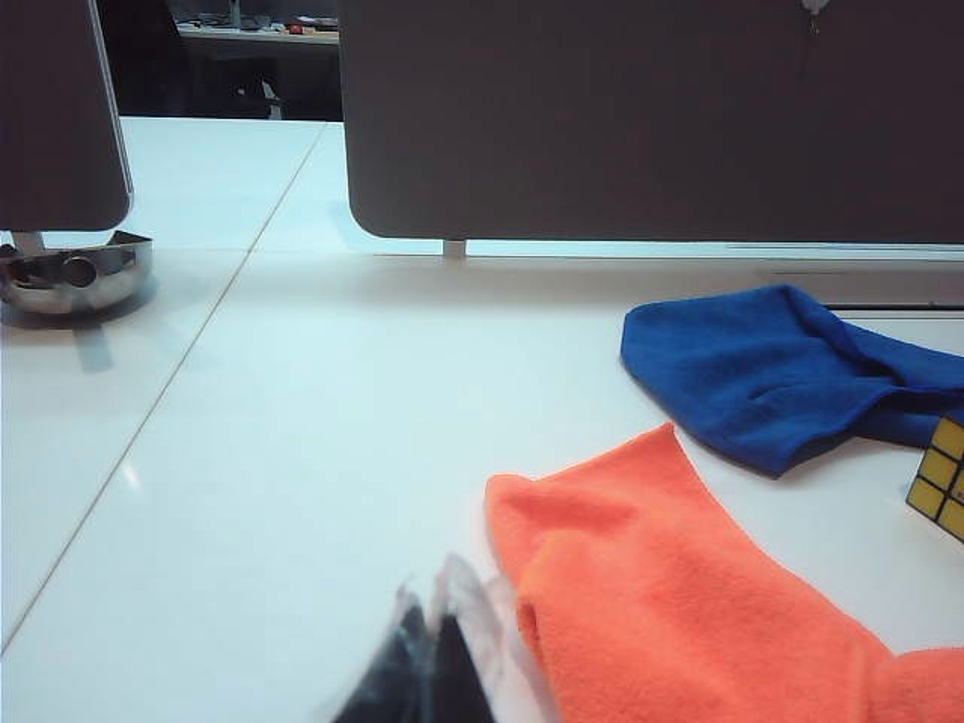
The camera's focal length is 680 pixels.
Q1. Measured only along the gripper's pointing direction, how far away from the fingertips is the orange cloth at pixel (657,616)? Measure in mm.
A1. 131

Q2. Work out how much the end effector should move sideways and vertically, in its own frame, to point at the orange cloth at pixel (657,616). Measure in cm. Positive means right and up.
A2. [7.4, -14.7]

